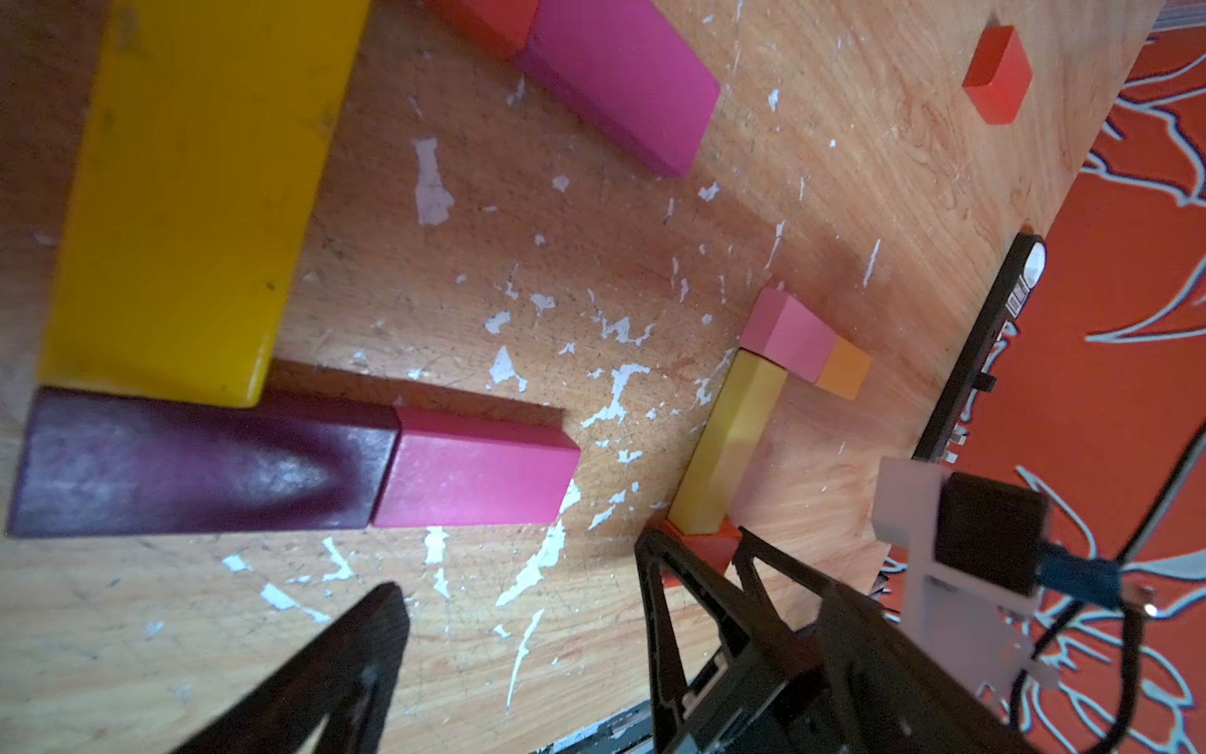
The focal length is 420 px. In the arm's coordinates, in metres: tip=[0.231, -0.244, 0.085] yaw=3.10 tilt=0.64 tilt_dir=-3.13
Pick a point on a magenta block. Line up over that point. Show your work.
Magenta block: pixel (473, 470)
Going straight down, the gripper lands at: (510, 477)
Gap right in the picture ~ -0.010 m
Gap up in the picture ~ 0.008 m
Picture right, in the arm's axes = (cos(yaw), sin(yaw)) = (cos(3.10), sin(3.10)) = (-0.999, 0.042)
Picture up, in the arm's axes = (-sin(yaw), cos(yaw)) = (-0.042, -0.999)
Move = gap right * picture right + gap up * picture up = -0.010 * (-0.999, 0.042) + 0.008 * (-0.042, -0.999) = (0.010, -0.008) m
Goal = tip + move = (0.231, -0.244) + (0.010, -0.008) = (0.241, -0.252) m
Length of the move = sqrt(0.010**2 + (-0.008)**2) = 0.013 m
Lined up before the move (within 0.02 m)? 0.013 < 0.02, so yes
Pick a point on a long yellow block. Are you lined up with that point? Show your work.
Long yellow block: pixel (188, 196)
Going straight down, the gripper lands at: (510, 477)
Gap right in the picture ~ -0.050 m
Gap up in the picture ~ 0.080 m
Picture right, in the arm's axes = (cos(yaw), sin(yaw)) = (cos(3.10), sin(3.10)) = (-0.999, 0.042)
Picture up, in the arm's axes = (-sin(yaw), cos(yaw)) = (-0.042, -0.999)
Move = gap right * picture right + gap up * picture up = -0.050 * (-0.999, 0.042) + 0.080 * (-0.042, -0.999) = (0.047, -0.082) m
Goal = tip + move = (0.231, -0.244) + (0.047, -0.082) = (0.278, -0.326) m
Length of the move = sqrt(0.047**2 + (-0.082)**2) = 0.095 m
Lined up (within 0.02 m)? 0.095 >= 0.02, so no
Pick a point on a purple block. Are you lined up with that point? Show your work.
Purple block: pixel (188, 464)
Going straight down, the gripper lands at: (510, 477)
Gap right in the picture ~ -0.065 m
Gap up in the picture ~ 0.033 m
Picture right, in the arm's axes = (cos(yaw), sin(yaw)) = (cos(3.10), sin(3.10)) = (-0.999, 0.042)
Picture up, in the arm's axes = (-sin(yaw), cos(yaw)) = (-0.042, -0.999)
Move = gap right * picture right + gap up * picture up = -0.065 * (-0.999, 0.042) + 0.033 * (-0.042, -0.999) = (0.064, -0.036) m
Goal = tip + move = (0.231, -0.244) + (0.064, -0.036) = (0.295, -0.280) m
Length of the move = sqrt(0.064**2 + (-0.036)**2) = 0.073 m
Lined up (within 0.02 m)? 0.073 >= 0.02, so no
